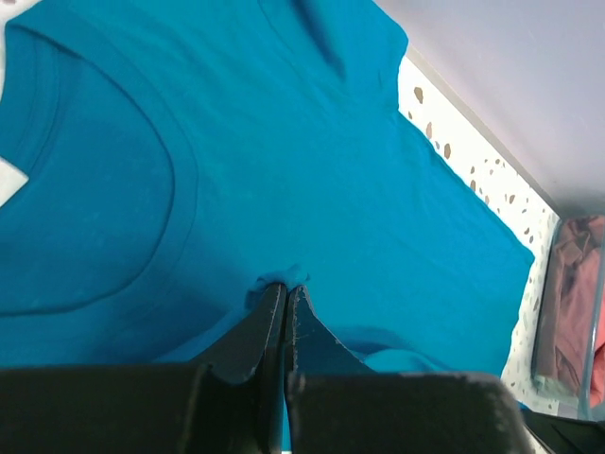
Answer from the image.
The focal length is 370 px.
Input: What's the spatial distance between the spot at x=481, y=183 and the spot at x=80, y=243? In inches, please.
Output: 17.8 inches.
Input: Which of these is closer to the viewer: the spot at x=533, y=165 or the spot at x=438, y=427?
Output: The spot at x=438, y=427.
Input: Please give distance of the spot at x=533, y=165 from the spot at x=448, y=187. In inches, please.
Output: 9.1 inches.
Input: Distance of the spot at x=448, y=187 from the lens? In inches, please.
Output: 16.9 inches.
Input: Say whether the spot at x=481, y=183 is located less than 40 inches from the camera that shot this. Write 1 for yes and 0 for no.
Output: 1
